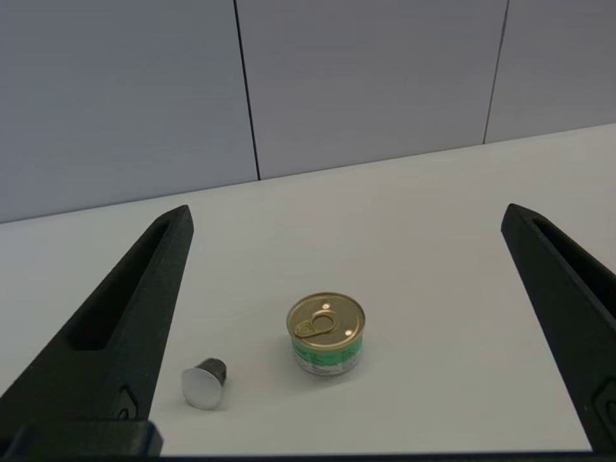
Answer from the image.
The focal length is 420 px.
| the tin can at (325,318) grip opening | 6cm |
